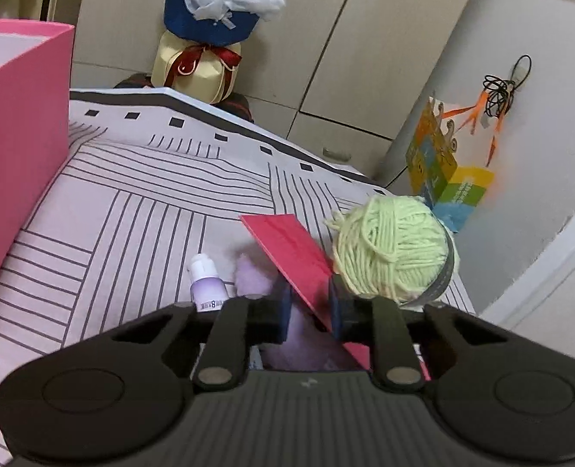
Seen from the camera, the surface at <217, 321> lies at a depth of 4 inches.
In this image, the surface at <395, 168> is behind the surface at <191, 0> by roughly 23 inches.
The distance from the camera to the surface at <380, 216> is 7 inches.
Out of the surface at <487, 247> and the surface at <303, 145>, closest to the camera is the surface at <487, 247>.
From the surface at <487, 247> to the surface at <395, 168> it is 20 inches.
